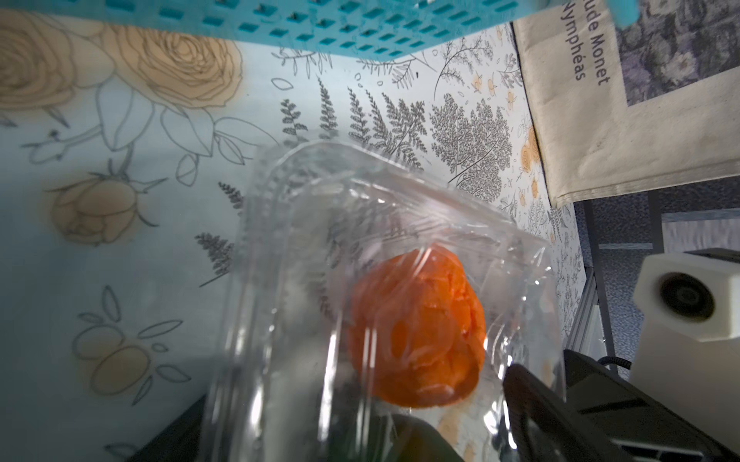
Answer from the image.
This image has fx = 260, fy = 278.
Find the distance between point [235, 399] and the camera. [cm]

8.6 centimetres or so.

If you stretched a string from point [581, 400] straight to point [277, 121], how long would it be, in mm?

It's about 217 millimetres.

